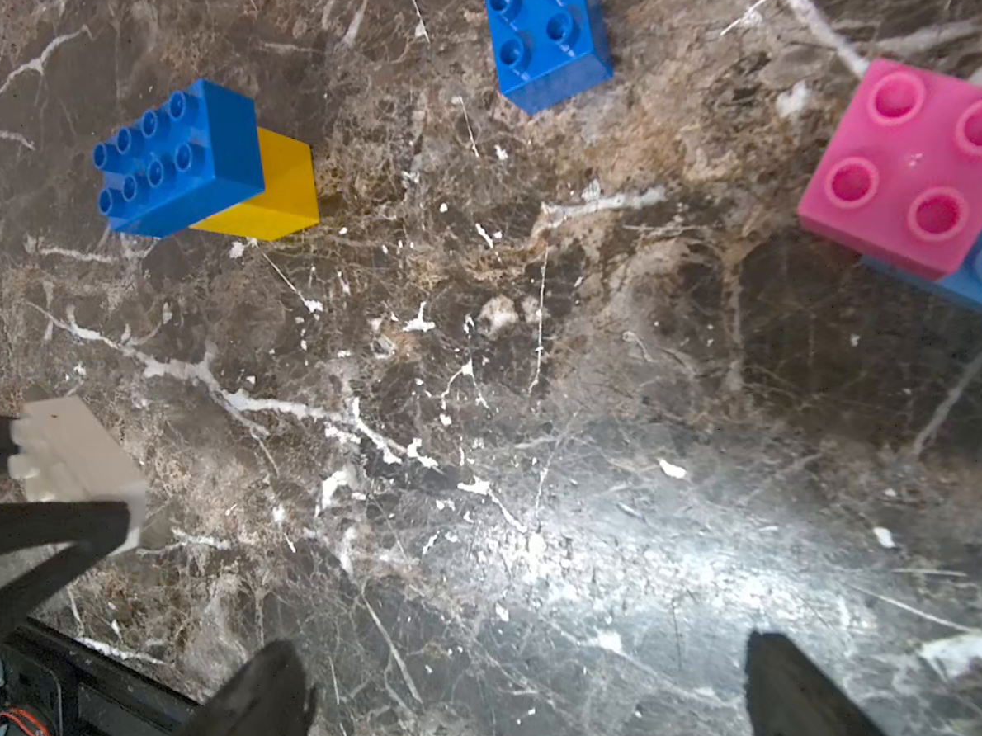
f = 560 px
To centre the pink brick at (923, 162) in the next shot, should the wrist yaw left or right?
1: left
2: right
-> 2: right
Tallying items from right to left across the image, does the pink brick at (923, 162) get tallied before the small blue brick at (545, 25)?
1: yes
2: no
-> 1: yes
